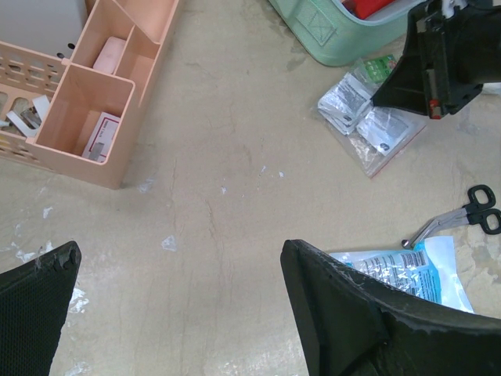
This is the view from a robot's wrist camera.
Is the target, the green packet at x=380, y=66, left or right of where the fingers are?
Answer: Right.
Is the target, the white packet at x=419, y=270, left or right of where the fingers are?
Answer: Right.
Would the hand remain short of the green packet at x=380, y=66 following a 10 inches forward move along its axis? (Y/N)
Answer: Y.
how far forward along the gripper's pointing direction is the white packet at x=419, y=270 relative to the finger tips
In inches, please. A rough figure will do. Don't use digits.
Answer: Four inches.
